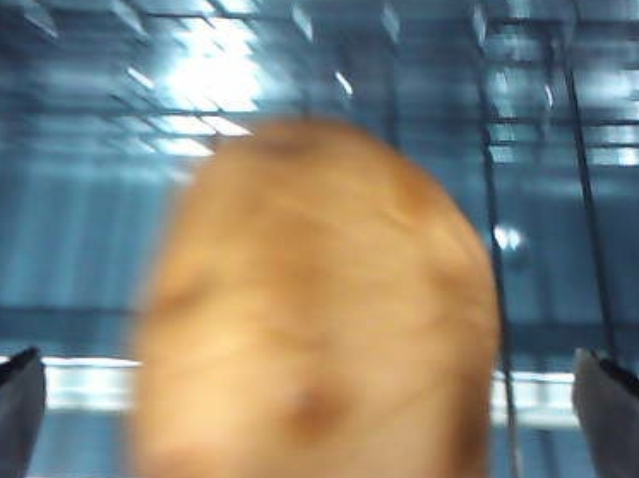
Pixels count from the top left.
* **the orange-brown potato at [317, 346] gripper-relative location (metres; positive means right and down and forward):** [-0.001, -0.015, -0.018]
